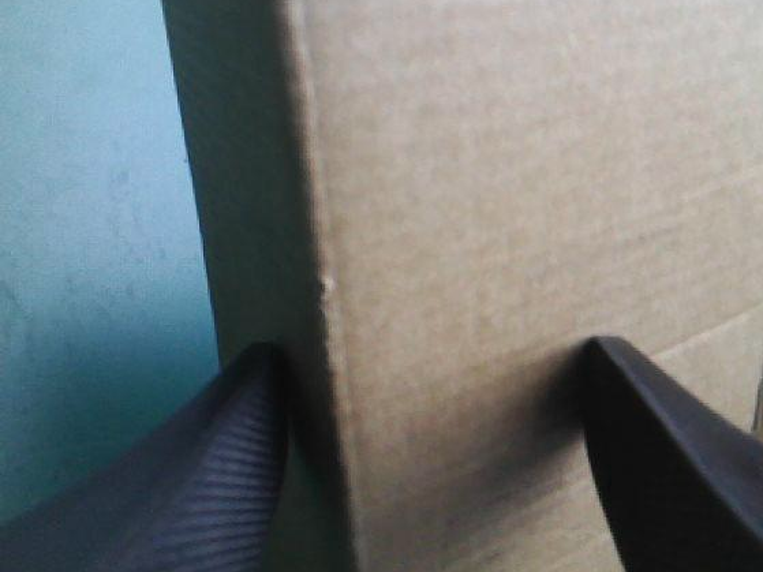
[request] For alignment with the box near column 486, row 142, how should the TCP move sideways and vertically in the tool frame? Roughly is fine.
[reply] Move the gripper 1cm to the right and 5cm up.
